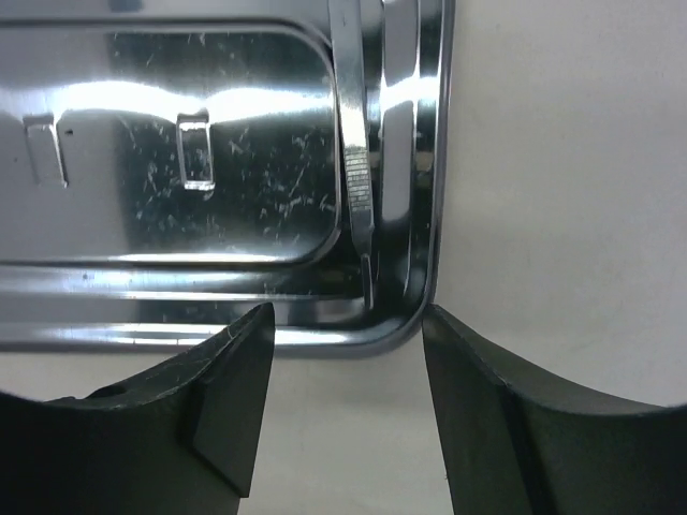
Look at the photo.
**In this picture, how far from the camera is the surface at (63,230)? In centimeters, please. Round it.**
17 centimeters.

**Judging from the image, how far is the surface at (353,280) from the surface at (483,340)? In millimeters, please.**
77 millimeters.

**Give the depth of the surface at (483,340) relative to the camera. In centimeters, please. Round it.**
11 centimeters.

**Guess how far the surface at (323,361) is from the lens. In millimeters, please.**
188 millimeters.

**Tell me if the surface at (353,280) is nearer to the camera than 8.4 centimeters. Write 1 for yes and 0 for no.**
0

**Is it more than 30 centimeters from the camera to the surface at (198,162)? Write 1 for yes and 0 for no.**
0

